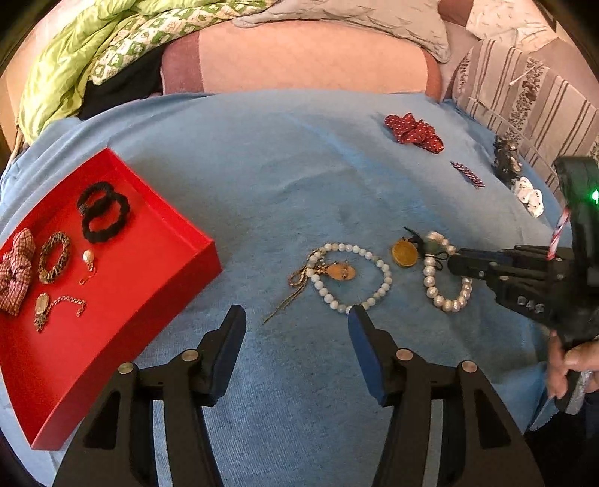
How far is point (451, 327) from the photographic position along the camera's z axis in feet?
0.459

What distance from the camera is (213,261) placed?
143 millimetres

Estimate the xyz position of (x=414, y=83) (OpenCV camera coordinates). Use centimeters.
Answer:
(34.3, -49.0, 47.8)

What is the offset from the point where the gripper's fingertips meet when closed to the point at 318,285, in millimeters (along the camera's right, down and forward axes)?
(14, -11, 24)

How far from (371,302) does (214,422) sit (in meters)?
0.127

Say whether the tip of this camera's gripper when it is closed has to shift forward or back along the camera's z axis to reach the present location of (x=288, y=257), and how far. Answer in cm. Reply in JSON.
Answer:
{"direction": "forward", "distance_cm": 3.8}

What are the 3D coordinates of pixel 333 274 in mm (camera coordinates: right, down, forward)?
(25, 17, 160)

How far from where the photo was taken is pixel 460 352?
0.127m

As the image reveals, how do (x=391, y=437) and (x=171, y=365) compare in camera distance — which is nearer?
(x=391, y=437)

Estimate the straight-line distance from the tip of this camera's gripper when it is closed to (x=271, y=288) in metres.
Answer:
0.030

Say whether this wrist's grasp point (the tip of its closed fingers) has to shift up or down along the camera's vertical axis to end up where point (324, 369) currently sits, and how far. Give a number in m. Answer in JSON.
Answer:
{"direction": "down", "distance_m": 0.037}

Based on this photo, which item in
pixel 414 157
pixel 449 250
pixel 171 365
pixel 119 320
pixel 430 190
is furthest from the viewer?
pixel 414 157

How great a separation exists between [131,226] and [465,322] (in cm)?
29.9

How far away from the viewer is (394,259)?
6.86 inches

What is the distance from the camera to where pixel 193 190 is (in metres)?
0.203

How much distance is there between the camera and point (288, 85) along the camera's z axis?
1.426ft

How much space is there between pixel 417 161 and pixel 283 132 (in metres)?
0.187

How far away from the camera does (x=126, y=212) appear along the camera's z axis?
16.9cm

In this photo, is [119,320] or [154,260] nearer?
[119,320]

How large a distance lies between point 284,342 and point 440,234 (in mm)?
167

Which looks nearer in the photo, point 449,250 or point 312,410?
point 312,410

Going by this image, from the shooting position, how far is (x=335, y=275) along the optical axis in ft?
0.523

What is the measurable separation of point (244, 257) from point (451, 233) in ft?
0.657

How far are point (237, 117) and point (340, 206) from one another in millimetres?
231

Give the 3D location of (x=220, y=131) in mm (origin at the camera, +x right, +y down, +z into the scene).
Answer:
(-106, -164, 273)

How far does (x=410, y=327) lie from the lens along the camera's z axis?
0.462 feet

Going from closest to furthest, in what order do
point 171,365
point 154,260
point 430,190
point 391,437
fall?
point 391,437 < point 171,365 < point 154,260 < point 430,190
